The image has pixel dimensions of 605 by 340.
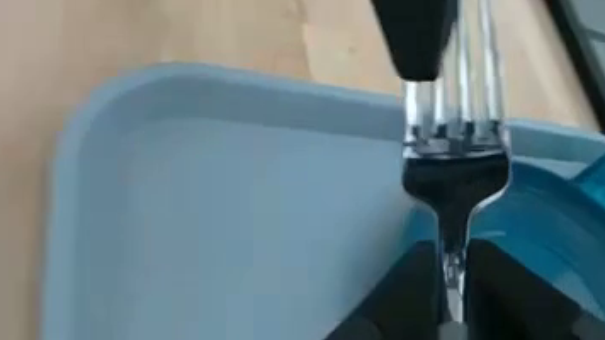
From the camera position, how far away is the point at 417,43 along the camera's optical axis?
0.424ft

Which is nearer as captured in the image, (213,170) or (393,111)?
(213,170)

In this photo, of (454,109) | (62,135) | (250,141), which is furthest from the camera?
(250,141)

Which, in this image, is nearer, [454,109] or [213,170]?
[454,109]

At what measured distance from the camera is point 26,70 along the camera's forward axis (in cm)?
27.8

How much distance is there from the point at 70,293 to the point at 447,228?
15.6 centimetres

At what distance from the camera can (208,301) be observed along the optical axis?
0.841 ft

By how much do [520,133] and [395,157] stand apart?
0.374 ft

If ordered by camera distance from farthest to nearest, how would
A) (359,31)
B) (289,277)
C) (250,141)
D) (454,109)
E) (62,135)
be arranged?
1. (359,31)
2. (250,141)
3. (289,277)
4. (62,135)
5. (454,109)

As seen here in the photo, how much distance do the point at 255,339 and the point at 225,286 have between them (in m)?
0.028

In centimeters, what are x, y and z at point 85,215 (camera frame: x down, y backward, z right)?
(1.8, -24.2, -8.7)

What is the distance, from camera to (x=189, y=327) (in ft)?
0.813

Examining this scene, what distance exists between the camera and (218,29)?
338 mm

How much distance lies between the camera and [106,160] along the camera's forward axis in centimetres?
26.5

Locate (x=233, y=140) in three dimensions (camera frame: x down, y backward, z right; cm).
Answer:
(-1.6, -30.3, -3.5)

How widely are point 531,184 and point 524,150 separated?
6.1 centimetres

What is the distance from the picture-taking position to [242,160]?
29.9 centimetres

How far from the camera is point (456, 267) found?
10.3cm

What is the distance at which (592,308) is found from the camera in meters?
0.350

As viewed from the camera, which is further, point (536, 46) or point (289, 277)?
point (536, 46)

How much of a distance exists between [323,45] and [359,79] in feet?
0.107

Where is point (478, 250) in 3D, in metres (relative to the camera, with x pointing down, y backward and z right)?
(0.014, -0.095, 0.031)

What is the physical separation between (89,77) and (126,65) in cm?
2.0
